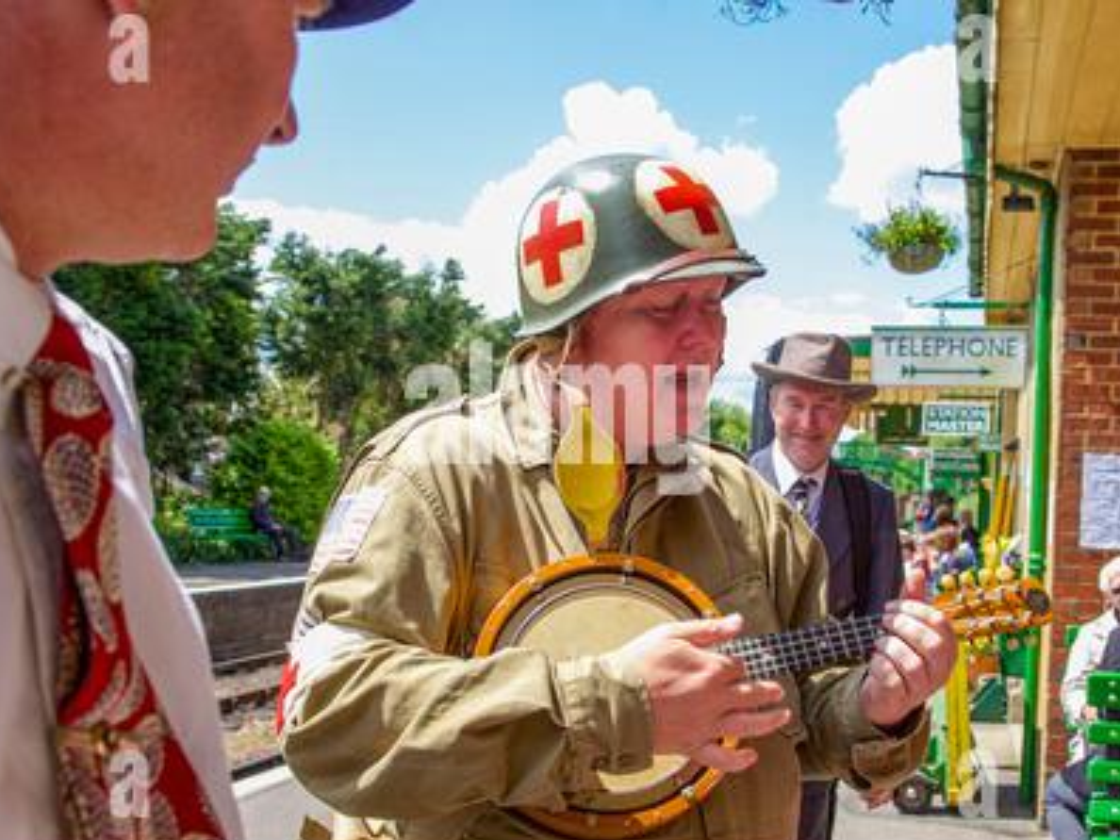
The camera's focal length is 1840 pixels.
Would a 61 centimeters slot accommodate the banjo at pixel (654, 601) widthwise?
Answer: yes
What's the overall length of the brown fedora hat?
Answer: Estimated 25 centimeters.
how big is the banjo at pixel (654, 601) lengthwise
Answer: It comes to about 62 centimeters.
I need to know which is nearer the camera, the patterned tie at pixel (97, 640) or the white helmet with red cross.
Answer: The nearer one is the patterned tie.
